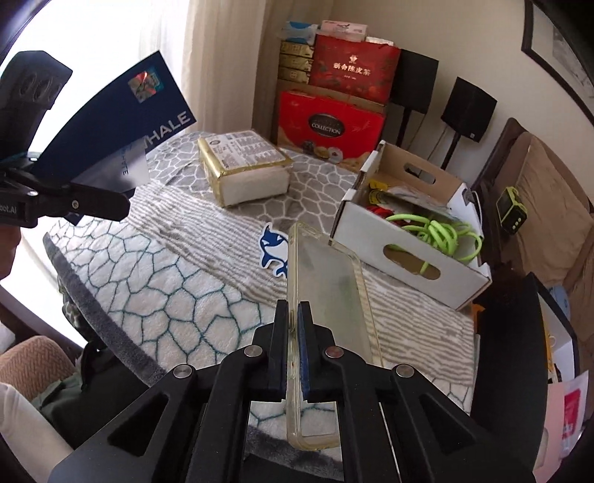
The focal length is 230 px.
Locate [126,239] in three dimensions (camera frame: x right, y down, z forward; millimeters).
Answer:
(-194, -9, 218)

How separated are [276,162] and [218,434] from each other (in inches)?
10.50

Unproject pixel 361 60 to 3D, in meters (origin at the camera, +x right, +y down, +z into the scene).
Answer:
(0.217, -0.579, 0.509)

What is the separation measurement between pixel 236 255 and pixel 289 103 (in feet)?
1.976

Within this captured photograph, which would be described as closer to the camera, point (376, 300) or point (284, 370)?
point (284, 370)

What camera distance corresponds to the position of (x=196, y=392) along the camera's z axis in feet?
0.202

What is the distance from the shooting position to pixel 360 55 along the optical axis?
1.637ft

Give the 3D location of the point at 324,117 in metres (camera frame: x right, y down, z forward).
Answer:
(0.101, -0.391, 0.611)

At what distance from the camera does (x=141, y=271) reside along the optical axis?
0.635 ft

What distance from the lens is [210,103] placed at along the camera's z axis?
1.621 ft

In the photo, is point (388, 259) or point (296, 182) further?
point (296, 182)

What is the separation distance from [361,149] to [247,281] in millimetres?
602

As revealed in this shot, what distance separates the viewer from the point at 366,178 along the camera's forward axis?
0.286 metres

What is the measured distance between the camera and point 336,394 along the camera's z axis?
0.067 m

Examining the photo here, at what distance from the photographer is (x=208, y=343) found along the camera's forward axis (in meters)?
0.160

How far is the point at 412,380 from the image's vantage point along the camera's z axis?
0.061m

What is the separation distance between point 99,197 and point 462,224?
356 millimetres

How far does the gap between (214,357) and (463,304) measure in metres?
0.258

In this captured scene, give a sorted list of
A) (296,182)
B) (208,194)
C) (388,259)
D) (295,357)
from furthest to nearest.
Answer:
(296,182) → (208,194) → (388,259) → (295,357)

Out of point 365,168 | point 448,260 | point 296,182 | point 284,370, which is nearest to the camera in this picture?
point 284,370

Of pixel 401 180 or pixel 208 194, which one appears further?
pixel 401 180

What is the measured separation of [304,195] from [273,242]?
10.2cm

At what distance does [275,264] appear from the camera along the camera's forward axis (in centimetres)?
22.4
